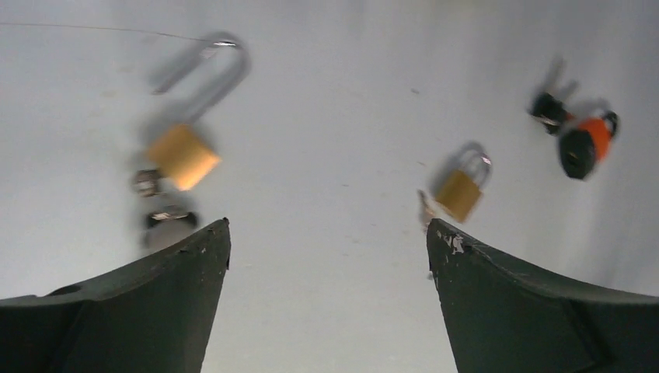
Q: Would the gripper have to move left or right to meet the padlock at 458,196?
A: right
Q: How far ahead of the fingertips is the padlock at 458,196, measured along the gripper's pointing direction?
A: approx. 0.083 m
